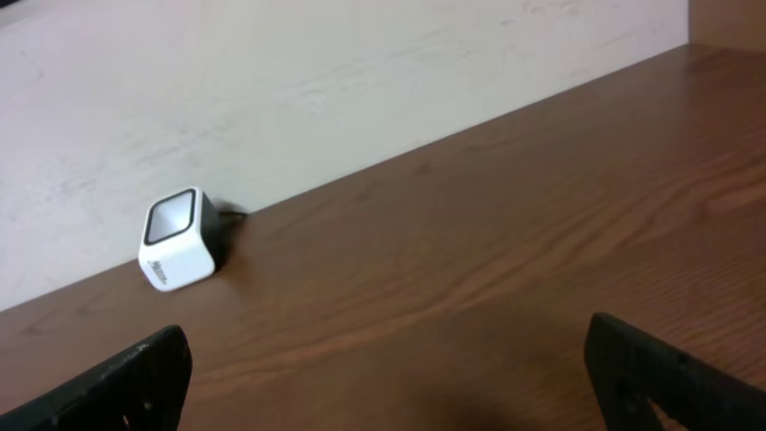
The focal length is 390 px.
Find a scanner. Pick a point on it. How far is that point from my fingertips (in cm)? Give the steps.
Where the fingertips would meet: at (378, 356), depth ≈ 9.5 cm
Scanner: at (180, 240), depth ≈ 47.3 cm
Forward = object depth − fingertip depth = 47.3 − 9.5 = 37.8 cm
Right of the fingertips ≈ -24.4 cm
Down from the fingertips ≈ -0.3 cm
Distance = √(forward² + right² + down²) = √(37.8² + (-24.4)² + (-0.3)²) = 45.0 cm
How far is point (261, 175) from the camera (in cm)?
60.0
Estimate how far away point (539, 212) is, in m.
0.381
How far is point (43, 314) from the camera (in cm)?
57.7
